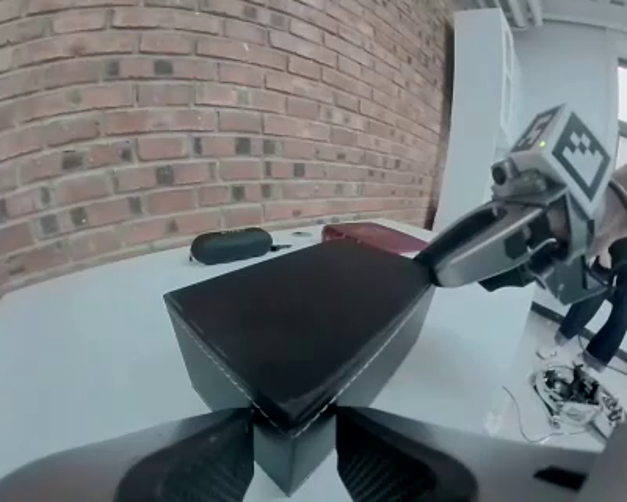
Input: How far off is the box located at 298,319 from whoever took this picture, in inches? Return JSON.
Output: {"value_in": 5.1}
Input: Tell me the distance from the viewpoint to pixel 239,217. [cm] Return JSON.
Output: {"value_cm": 61.1}
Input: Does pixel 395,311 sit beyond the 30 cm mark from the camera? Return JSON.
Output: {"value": false}
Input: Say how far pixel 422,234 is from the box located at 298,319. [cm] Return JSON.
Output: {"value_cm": 75.4}
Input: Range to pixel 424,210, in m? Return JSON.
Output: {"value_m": 1.343}
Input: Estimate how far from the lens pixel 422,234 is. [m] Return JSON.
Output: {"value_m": 0.776}
